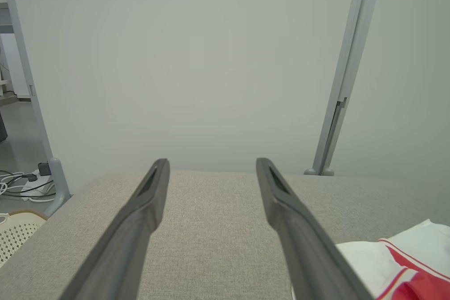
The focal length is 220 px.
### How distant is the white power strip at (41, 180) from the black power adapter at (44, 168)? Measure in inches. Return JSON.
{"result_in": 2.5}

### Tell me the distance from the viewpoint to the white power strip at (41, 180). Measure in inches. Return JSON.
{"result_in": 41.8}

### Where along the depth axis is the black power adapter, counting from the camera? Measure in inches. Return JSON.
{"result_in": 43.0}

